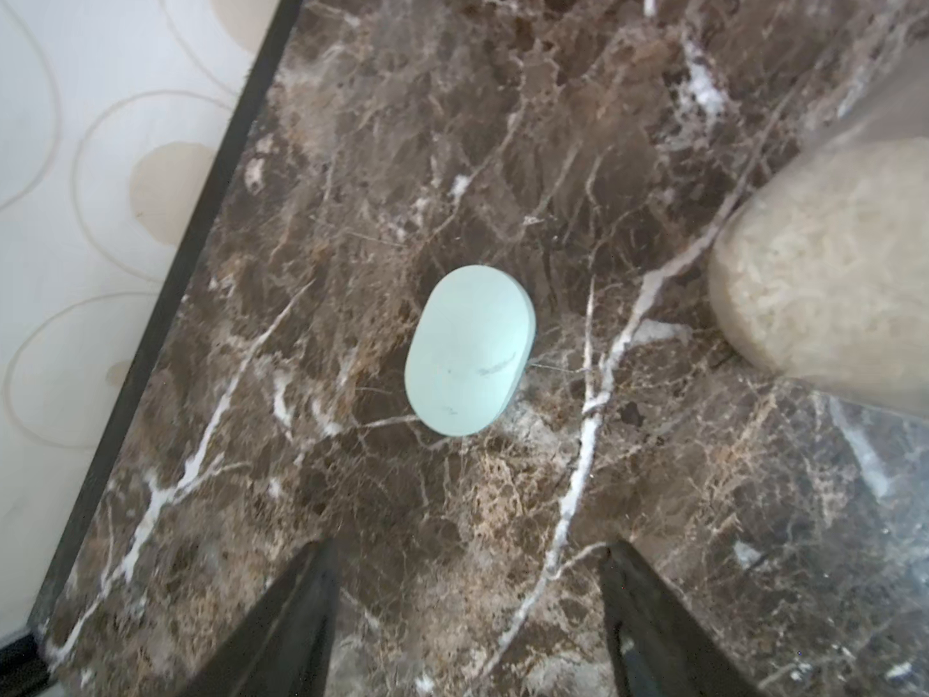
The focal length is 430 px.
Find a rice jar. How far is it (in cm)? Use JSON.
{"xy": [868, 260], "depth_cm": 10.7}
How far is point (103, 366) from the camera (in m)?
0.256
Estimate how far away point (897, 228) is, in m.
0.105
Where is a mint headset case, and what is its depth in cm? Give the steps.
Location: (470, 350)
Edge pixels: (436, 432), (502, 271)
Apparent span = √((502 - 436)² + (432 - 271)²) = 174 px
Actual span ≈ 6.0 cm
Distance = focal length · actual span / apparent span = 430 · 6.0 / 174 = 14.8 cm
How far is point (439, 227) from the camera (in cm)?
18.3
